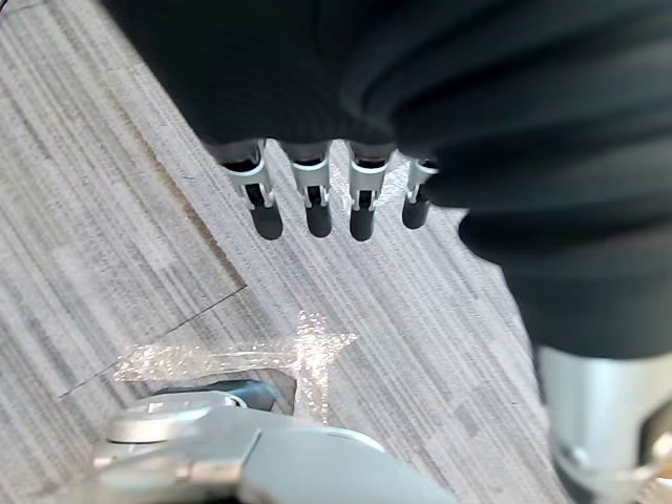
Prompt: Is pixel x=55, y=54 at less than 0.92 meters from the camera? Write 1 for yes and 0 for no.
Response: 1

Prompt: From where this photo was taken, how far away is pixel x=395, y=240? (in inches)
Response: 23.4 inches

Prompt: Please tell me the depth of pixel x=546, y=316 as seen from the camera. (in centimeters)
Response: 7.2 centimeters

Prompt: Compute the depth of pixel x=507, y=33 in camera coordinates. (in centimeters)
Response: 4.7 centimeters

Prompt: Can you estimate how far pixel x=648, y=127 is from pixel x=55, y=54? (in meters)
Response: 0.724 meters

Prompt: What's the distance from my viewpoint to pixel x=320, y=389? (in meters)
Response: 0.516 meters

